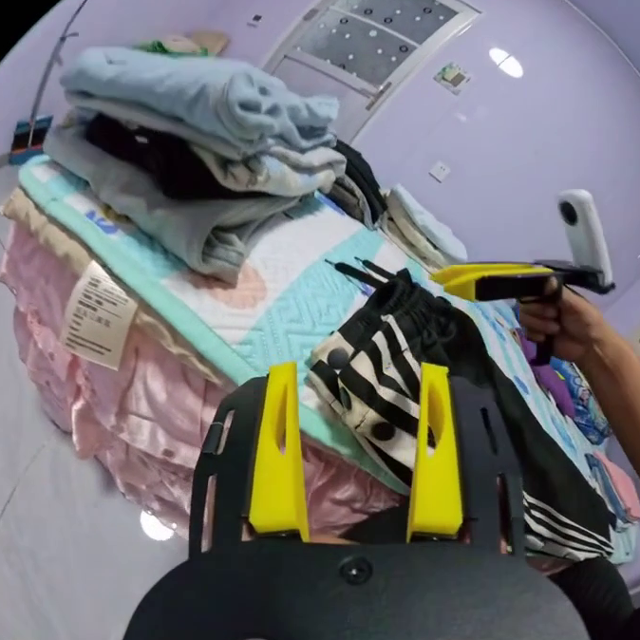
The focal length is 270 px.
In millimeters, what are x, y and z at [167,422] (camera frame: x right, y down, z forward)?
(-228, 138, 341)

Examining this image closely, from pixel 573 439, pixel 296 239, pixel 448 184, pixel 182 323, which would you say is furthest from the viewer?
pixel 448 184

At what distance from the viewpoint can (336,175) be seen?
0.658m

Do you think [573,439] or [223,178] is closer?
[223,178]

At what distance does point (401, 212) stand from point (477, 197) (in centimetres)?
172.9

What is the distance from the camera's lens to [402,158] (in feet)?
7.154

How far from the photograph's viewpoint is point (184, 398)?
319 mm

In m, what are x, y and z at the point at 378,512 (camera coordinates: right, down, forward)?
(0.083, 0.298, 0.338)

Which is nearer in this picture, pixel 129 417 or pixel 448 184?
pixel 129 417

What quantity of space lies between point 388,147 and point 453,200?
776 mm

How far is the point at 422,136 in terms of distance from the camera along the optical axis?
2.036 metres

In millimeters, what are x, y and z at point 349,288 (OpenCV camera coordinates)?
(55, -60, 503)

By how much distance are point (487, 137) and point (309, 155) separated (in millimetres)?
2437

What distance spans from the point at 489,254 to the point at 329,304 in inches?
100.58

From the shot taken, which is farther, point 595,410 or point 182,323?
point 595,410

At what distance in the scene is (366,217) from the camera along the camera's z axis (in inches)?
36.53

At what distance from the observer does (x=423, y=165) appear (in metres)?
2.151

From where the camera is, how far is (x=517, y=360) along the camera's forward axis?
1.124 meters

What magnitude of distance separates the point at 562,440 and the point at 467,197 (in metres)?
2.180

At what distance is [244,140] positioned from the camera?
0.747ft

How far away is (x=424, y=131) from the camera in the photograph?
6.581 feet

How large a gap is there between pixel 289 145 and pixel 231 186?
0.168 m

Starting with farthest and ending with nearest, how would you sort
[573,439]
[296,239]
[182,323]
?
[573,439], [296,239], [182,323]
